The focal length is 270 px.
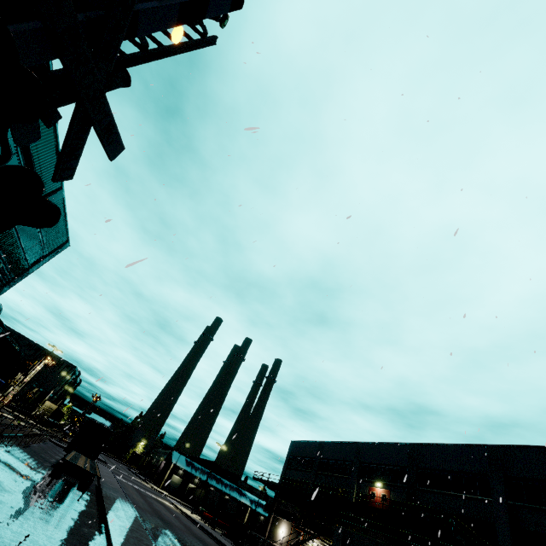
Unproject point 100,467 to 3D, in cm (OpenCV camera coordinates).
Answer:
(-2332, 2631, 3684)

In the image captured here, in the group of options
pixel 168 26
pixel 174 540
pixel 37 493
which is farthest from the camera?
pixel 174 540

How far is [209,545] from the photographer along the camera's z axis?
24391mm

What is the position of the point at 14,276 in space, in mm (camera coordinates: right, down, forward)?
(-22985, 341, 24234)

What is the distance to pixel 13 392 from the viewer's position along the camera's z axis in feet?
135

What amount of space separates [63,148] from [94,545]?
1538 centimetres

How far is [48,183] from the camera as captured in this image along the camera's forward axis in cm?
2047

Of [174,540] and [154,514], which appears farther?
[154,514]

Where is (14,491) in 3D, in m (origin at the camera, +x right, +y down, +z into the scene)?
(-11.26, 9.55, 11.91)

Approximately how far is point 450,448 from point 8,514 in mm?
33148

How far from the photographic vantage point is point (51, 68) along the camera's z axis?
582 inches

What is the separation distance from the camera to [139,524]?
1591 centimetres

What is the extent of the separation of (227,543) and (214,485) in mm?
47434

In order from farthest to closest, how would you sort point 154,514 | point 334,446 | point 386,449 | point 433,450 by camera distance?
point 334,446, point 386,449, point 433,450, point 154,514

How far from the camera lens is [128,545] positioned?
36.1 ft

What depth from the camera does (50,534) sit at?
9.71 metres

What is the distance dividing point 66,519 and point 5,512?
3.69m

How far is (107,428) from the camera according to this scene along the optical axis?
82.2 ft

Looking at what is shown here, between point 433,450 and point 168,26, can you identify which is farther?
point 433,450

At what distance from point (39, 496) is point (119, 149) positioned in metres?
18.3

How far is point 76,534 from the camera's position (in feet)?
36.1

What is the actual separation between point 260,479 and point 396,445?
23.8m

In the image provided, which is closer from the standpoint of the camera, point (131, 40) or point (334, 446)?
point (131, 40)
